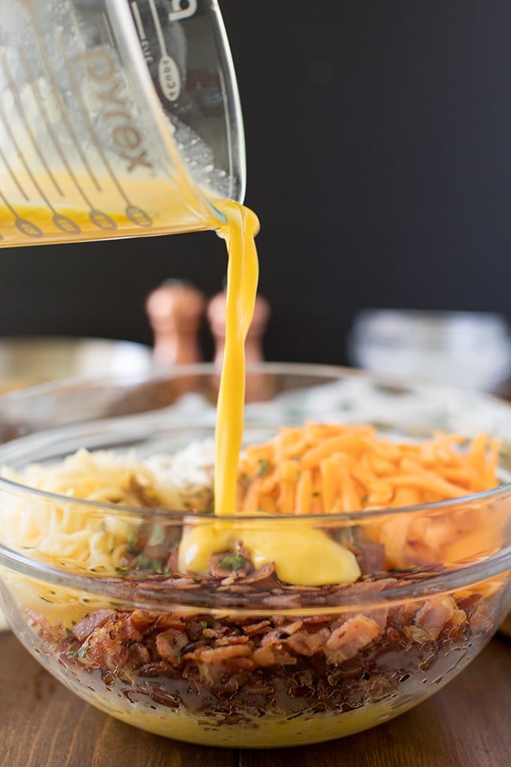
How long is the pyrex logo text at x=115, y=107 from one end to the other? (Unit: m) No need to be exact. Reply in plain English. It's 0.04 m long.
